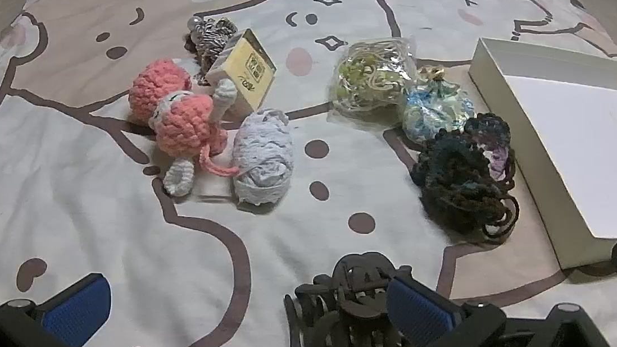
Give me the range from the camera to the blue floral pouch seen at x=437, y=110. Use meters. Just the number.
0.351
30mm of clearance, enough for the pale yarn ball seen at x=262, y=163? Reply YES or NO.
NO
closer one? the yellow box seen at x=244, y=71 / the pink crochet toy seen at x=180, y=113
pink crochet toy
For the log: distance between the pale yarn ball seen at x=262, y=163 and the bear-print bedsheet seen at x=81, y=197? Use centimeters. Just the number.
14.8
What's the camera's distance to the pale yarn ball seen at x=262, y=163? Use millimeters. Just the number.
308
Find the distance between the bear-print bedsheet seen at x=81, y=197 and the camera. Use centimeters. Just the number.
32.2
